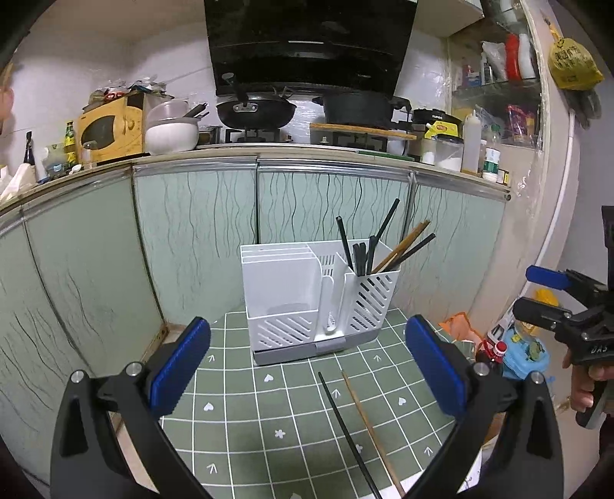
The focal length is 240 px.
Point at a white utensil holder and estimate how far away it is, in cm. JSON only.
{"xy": [303, 295], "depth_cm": 34.0}
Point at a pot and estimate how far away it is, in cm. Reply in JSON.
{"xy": [369, 109], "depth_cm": 72.5}
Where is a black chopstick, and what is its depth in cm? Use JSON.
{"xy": [340, 420], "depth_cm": 27.4}
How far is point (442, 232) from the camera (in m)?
0.676
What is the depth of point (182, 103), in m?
0.575
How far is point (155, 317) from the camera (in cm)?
81.6
